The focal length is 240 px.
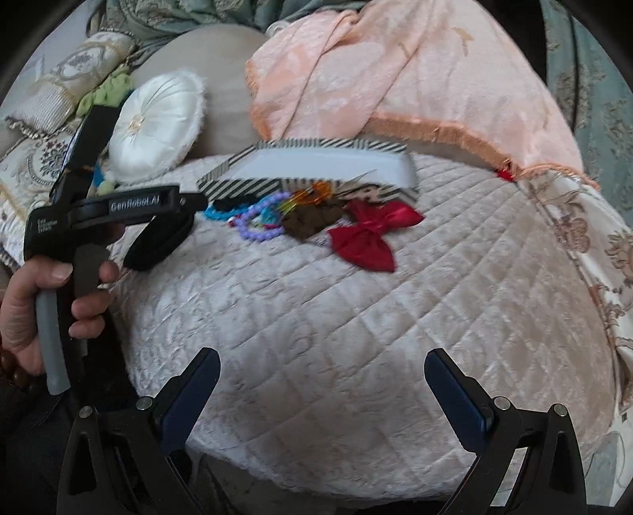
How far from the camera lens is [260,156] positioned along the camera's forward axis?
1.580ft

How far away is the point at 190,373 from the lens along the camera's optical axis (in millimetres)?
78

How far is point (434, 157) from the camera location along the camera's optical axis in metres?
0.480

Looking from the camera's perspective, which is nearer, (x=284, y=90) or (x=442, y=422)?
(x=442, y=422)

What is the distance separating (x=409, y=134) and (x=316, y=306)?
50.7 centimetres

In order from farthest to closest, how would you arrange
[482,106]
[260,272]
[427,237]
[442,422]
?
[482,106]
[427,237]
[260,272]
[442,422]

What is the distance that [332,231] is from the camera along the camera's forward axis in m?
0.221

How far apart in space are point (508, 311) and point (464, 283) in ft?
0.172

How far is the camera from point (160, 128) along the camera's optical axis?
0.458 metres

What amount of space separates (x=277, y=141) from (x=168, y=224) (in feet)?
1.075

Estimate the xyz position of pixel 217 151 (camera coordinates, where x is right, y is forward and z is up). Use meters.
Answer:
(-0.321, 0.648, 0.411)

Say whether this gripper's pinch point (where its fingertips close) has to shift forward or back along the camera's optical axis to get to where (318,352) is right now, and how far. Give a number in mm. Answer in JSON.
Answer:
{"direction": "forward", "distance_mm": 34}

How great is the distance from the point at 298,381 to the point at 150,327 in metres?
0.145

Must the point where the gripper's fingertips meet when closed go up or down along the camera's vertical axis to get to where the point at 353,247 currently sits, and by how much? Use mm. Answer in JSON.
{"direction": "up", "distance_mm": 67}

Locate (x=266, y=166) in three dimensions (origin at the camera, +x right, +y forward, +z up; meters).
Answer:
(-0.102, 0.431, 0.223)

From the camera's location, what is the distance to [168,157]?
502mm

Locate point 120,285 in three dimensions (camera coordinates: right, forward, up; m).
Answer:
(-0.237, 0.220, -0.005)

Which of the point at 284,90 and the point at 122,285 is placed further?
the point at 284,90

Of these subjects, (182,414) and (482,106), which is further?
(482,106)

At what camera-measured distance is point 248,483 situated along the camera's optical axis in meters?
0.103

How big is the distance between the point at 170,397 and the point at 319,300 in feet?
0.463

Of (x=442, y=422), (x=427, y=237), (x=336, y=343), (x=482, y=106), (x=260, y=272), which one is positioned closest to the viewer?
(x=442, y=422)

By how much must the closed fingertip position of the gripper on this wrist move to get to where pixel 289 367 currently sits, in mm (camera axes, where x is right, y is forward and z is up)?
(-20, 26, -21)

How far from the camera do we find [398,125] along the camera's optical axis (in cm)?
46.0

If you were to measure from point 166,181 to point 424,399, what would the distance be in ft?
2.134

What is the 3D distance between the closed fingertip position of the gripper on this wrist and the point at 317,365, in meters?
0.033

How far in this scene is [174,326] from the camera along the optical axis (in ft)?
0.591
